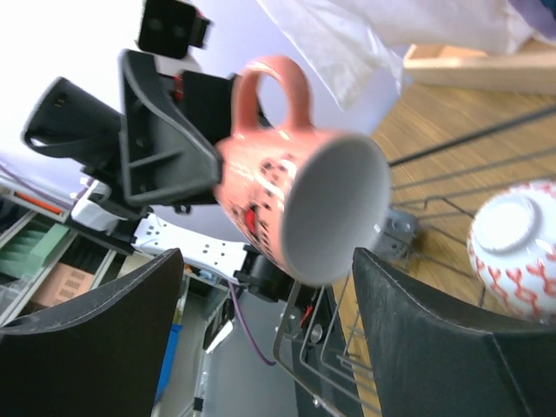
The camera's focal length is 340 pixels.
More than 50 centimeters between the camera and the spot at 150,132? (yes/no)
no
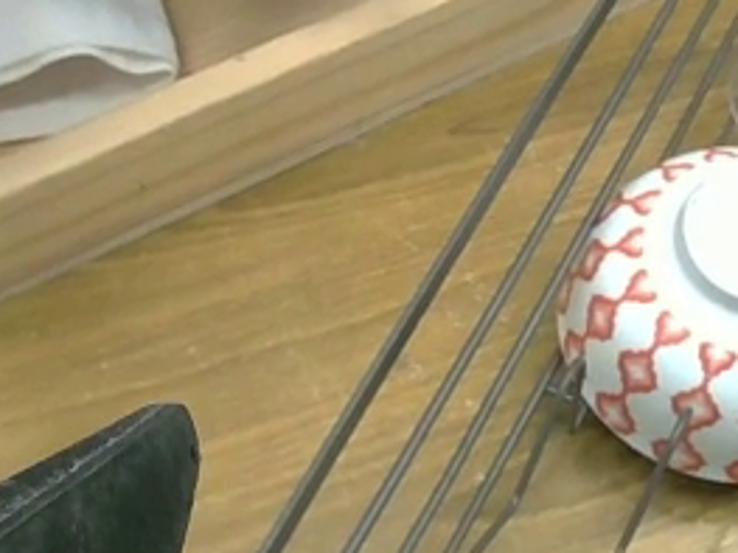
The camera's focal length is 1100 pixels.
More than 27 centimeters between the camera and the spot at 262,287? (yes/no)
yes
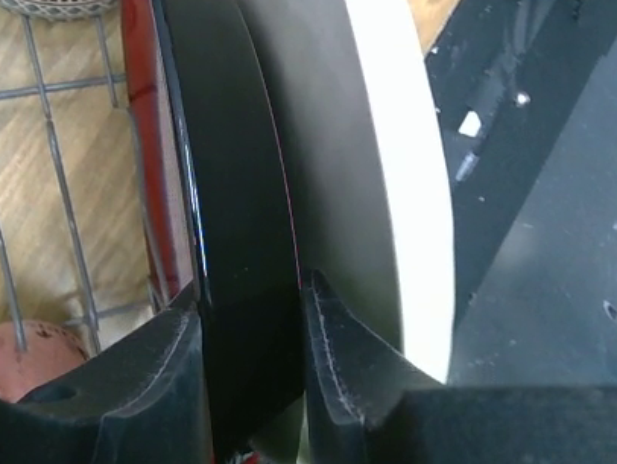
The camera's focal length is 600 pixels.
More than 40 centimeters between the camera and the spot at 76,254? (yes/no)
no
